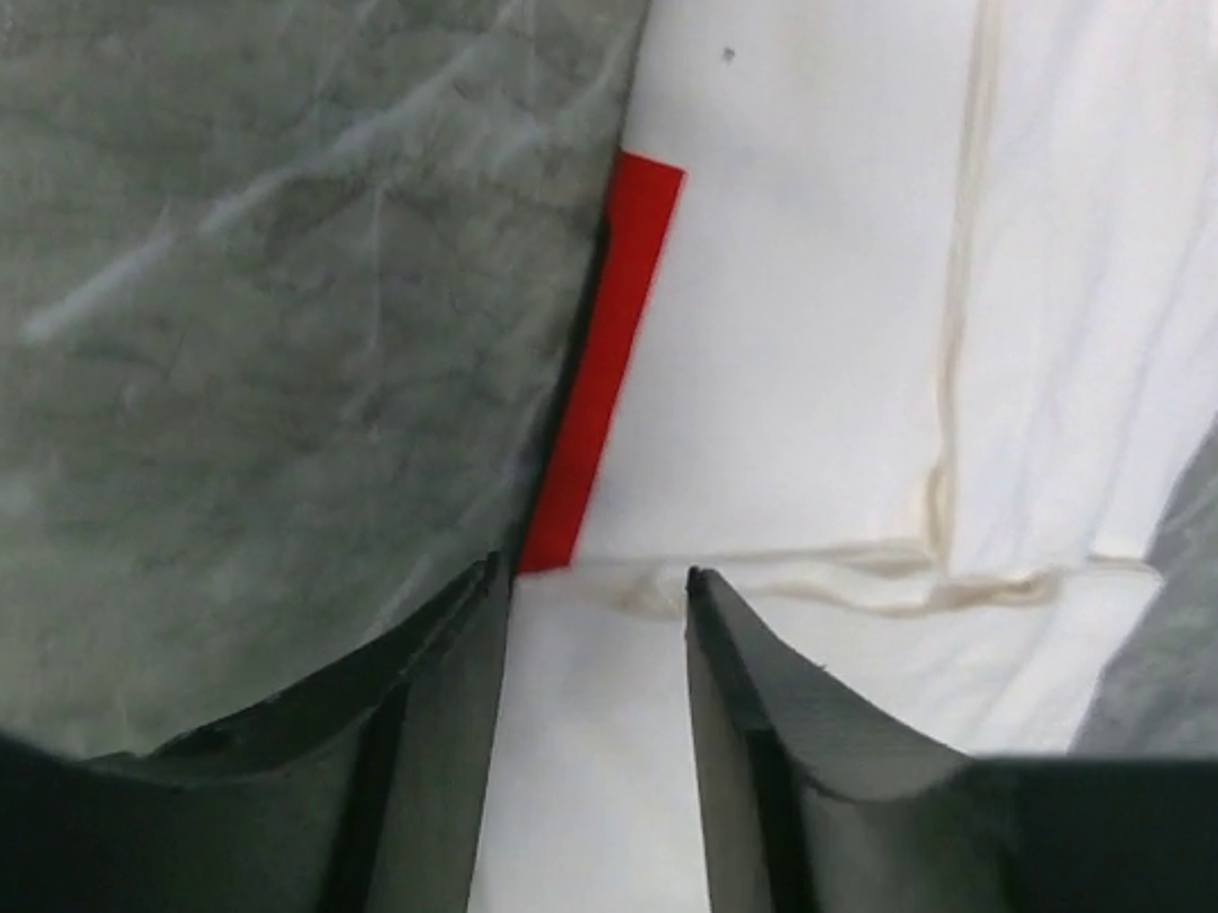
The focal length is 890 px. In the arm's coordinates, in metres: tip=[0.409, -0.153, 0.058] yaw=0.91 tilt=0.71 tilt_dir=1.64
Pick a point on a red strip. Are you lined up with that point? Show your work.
Red strip: pixel (645, 184)
Going straight down, the gripper lands at: (495, 493)
Gap right in the picture ≈ 0.032 m
Gap up in the picture ≈ 0.058 m
Picture right, in the arm's axes = (cos(yaw), sin(yaw)) = (cos(0.91), sin(0.91)) = (0.614, 0.790)
Picture up, in the arm's axes = (-sin(yaw), cos(yaw)) = (-0.790, 0.614)
Move = gap right · picture right + gap up · picture up = 0.032 · (0.614, 0.790) + 0.058 · (-0.790, 0.614) = (-0.026, 0.061) m
Goal = tip + move = (0.409, -0.153) + (-0.026, 0.061) = (0.383, -0.092) m
Distance to move = √((-0.026)² + 0.061²) = 0.066 m
Lined up (within 0.02 m)? 0.066 ≥ 0.02, so no
